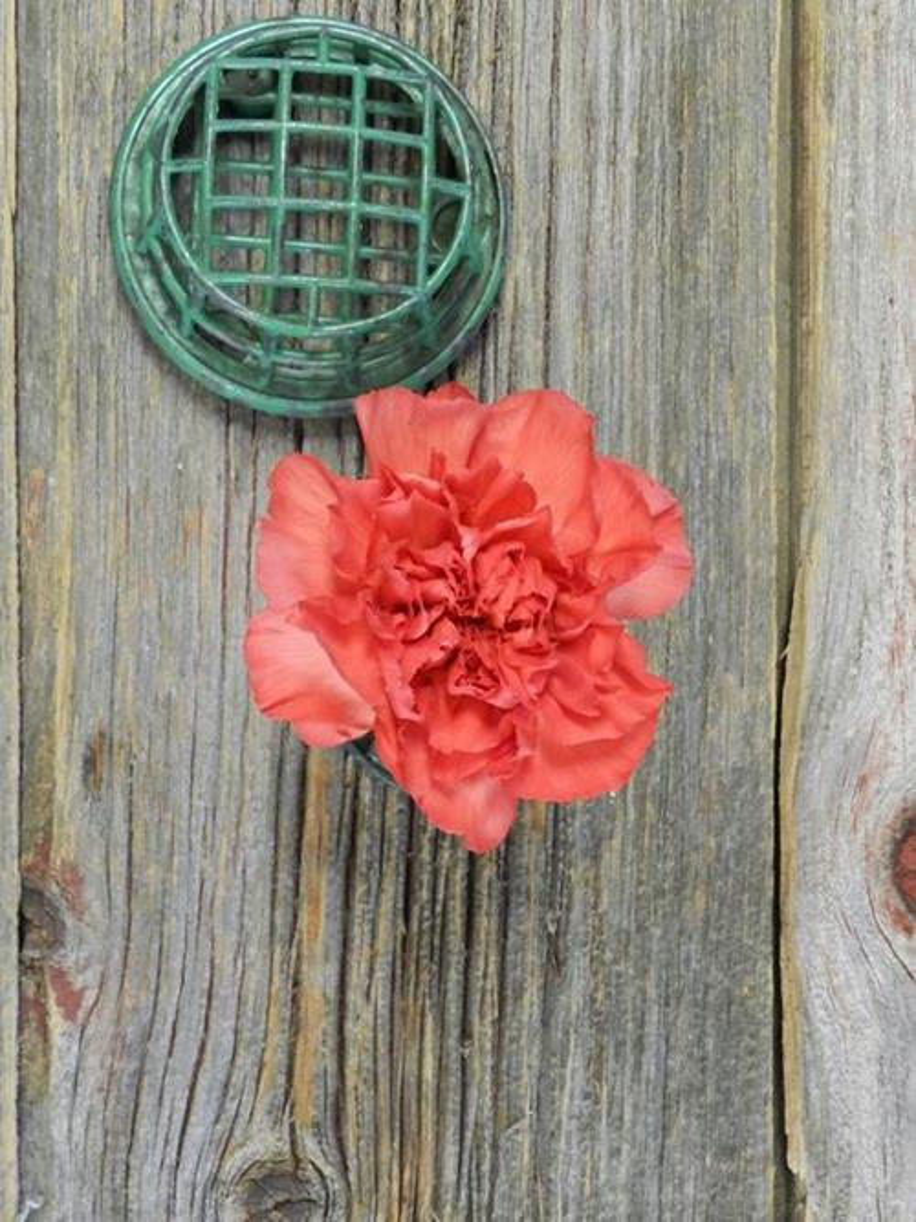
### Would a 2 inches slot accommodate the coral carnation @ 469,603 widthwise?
no

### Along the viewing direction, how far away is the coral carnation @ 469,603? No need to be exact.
Approximately 42 centimeters.

